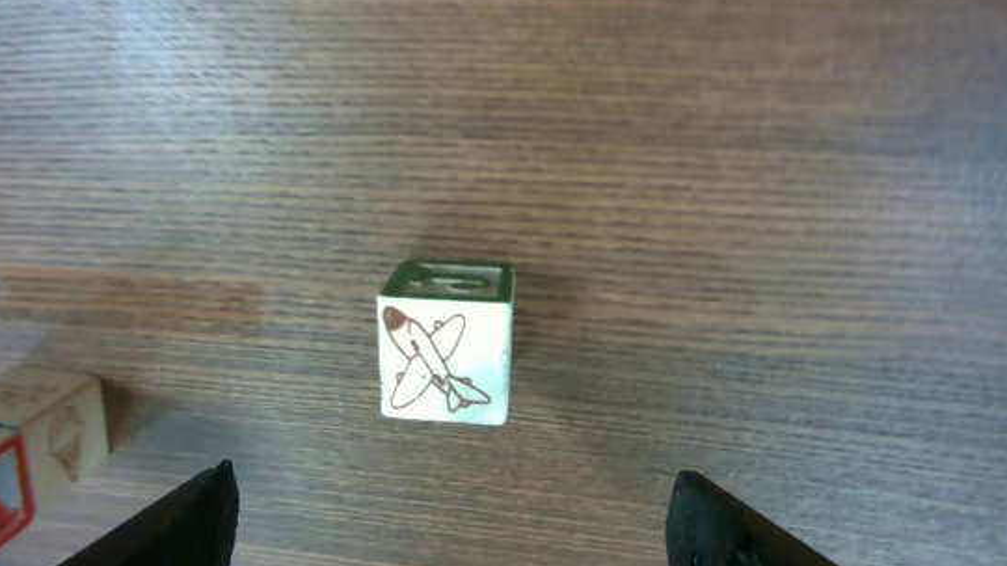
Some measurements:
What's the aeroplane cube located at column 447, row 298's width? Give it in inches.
about 1.1 in

